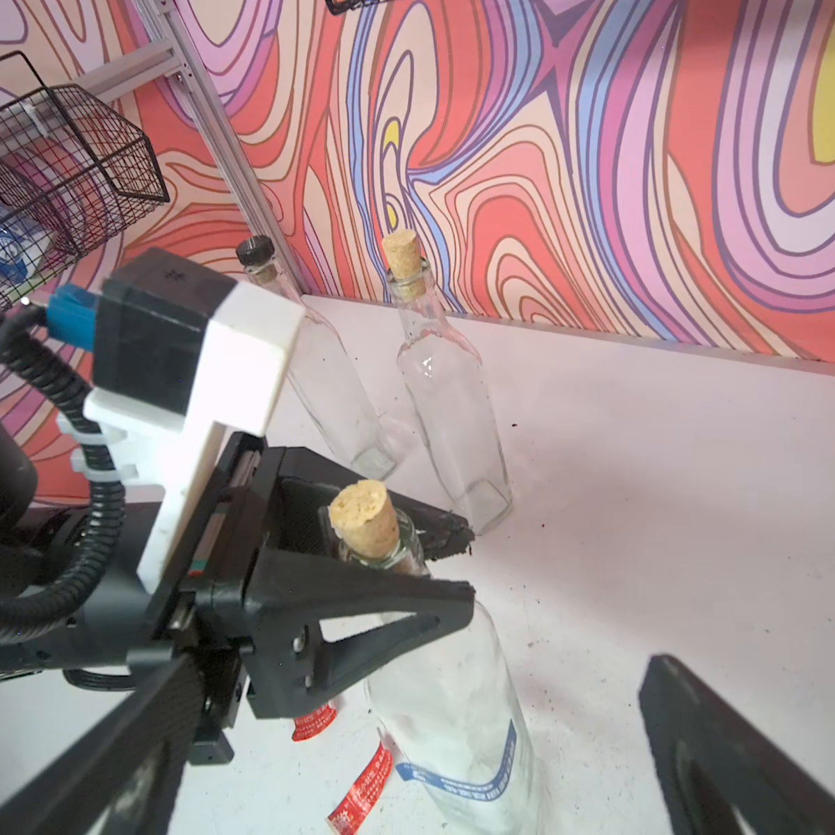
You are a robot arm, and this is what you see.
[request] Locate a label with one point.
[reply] (456, 787)
